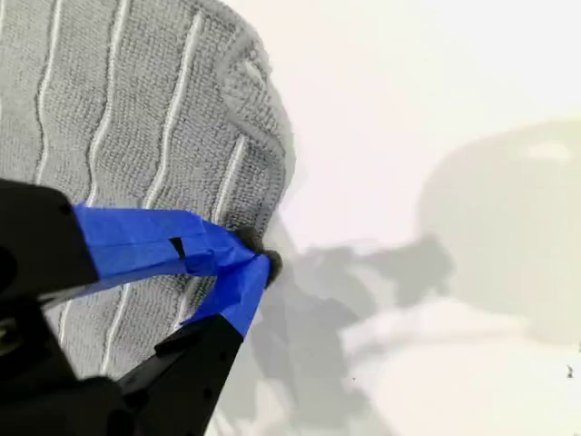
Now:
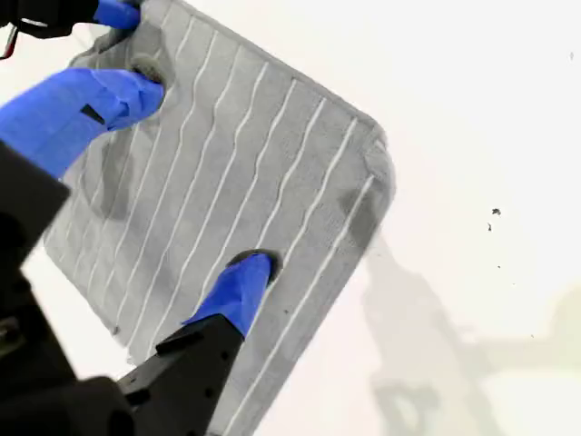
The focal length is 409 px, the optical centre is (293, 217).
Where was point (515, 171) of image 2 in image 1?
out of view
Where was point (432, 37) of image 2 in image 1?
out of view
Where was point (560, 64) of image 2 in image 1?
out of view
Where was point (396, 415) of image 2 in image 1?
out of view
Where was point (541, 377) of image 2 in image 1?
out of view
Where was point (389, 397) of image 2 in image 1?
out of view
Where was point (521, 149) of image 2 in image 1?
out of view
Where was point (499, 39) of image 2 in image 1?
out of view
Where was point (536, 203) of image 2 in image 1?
out of view
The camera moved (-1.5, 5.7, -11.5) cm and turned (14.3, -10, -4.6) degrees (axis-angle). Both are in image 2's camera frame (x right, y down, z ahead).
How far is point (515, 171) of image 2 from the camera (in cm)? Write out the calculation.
Match in image 1: out of view, so can't triangulate
Estimated depth ~ 19.8 cm
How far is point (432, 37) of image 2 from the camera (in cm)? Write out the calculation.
Match in image 1: out of view, so can't triangulate
Estimated depth ~ 20.6 cm
